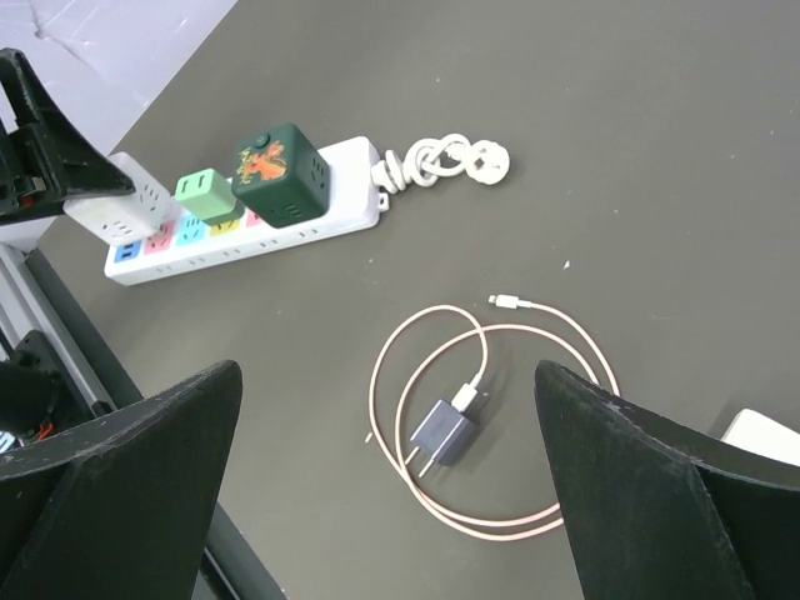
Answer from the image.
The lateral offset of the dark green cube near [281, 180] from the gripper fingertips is 8.3cm left.
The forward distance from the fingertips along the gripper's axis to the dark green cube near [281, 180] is 22.2cm.
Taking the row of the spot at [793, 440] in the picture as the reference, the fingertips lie above it.
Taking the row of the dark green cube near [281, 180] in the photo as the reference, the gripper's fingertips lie below it.
